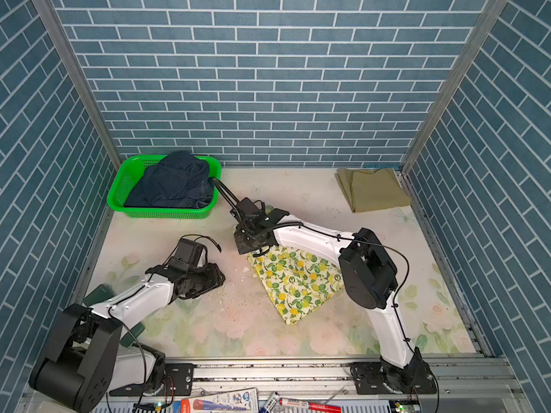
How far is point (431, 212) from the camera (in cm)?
110.9
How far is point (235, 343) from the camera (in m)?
0.812
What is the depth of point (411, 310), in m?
0.876
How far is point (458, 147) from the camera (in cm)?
96.4
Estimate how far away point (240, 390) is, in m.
0.728
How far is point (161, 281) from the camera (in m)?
0.610
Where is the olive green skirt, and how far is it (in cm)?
(377, 188), 115.4 cm
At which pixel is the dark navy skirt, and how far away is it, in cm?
(181, 180), 110.9 cm
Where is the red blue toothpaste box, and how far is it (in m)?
(239, 402), 0.708 m
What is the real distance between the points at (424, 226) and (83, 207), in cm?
122.8
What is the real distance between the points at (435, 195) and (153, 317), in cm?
104.7
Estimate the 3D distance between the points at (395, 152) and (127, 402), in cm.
123.6
